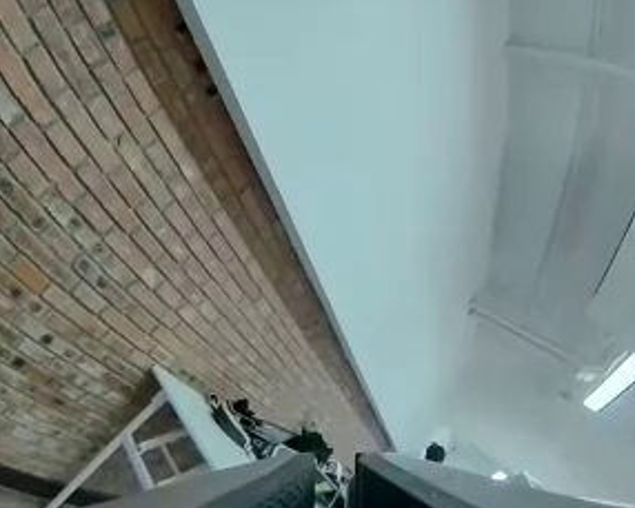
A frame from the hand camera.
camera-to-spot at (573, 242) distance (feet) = 6
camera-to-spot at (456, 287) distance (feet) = 8
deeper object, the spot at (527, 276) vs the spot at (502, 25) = spot at (527, 276)
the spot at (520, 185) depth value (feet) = 7
